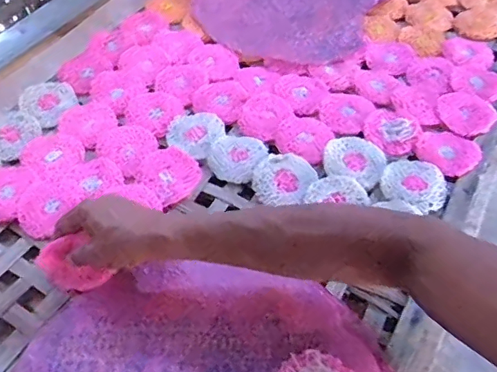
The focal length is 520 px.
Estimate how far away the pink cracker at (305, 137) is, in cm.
67.8
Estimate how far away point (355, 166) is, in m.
0.644
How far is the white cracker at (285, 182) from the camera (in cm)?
63.5
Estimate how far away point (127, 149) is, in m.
0.674
